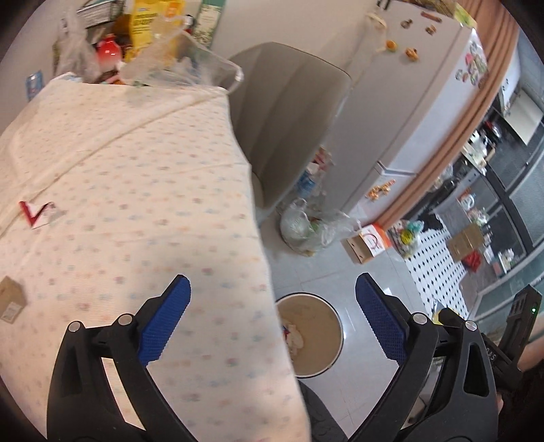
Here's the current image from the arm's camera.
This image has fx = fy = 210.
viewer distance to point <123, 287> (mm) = 148
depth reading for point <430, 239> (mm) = 1734
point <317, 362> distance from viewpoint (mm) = 494
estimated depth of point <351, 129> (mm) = 956
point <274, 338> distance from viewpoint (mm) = 169
